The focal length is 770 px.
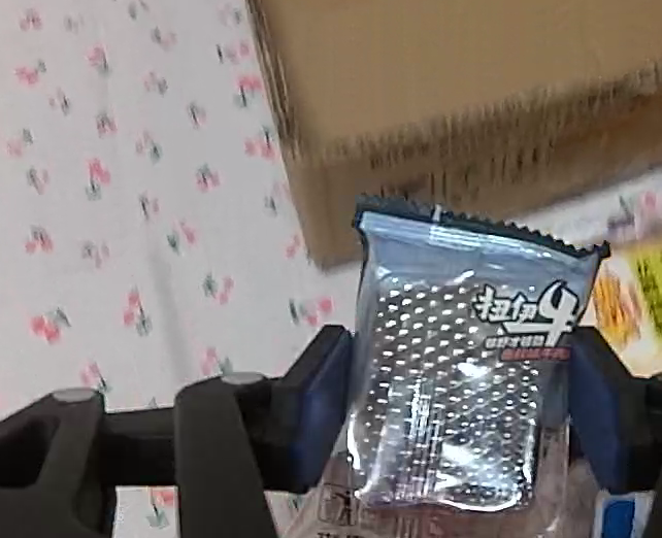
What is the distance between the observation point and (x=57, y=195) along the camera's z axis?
1.128 feet

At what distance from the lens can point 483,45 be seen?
0.353 meters

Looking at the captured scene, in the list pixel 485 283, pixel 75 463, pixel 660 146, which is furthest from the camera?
pixel 660 146

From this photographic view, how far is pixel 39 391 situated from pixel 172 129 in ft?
0.453

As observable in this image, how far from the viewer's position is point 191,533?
7.2 cm

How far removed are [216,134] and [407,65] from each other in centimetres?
9.6

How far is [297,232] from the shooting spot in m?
0.326

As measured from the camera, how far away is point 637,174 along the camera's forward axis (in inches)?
12.60

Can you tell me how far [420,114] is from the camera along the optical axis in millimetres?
332

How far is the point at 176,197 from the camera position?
33.9 centimetres

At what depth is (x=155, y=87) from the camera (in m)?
0.372

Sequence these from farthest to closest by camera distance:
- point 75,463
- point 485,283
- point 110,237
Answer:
point 110,237, point 485,283, point 75,463

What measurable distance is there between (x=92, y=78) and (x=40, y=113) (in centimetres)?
3.3

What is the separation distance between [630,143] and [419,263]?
182 millimetres

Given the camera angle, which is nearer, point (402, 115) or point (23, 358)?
point (23, 358)

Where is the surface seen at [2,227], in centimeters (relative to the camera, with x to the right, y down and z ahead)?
(-15.5, -1.5, 33.7)

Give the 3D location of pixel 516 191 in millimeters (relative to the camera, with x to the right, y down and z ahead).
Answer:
(74, -31, 301)

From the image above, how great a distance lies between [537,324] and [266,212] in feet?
0.665

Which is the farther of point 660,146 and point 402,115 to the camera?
point 402,115

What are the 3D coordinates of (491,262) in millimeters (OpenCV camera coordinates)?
(32, -1, 150)

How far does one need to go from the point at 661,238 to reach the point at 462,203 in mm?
79

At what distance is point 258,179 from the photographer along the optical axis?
0.341 meters
